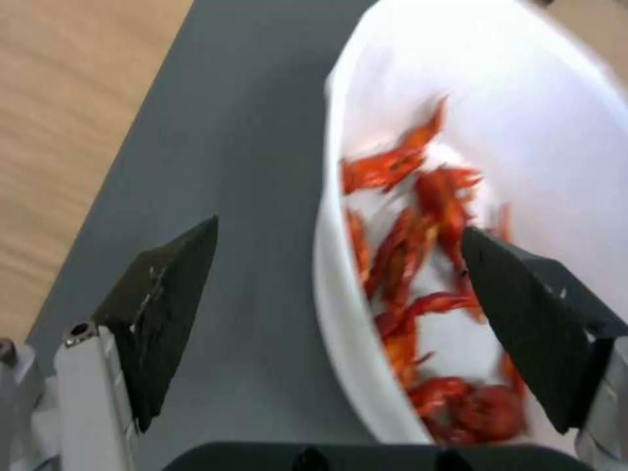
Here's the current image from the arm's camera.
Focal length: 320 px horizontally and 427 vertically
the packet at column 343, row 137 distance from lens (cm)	can't see any packet
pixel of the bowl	column 498, row 131
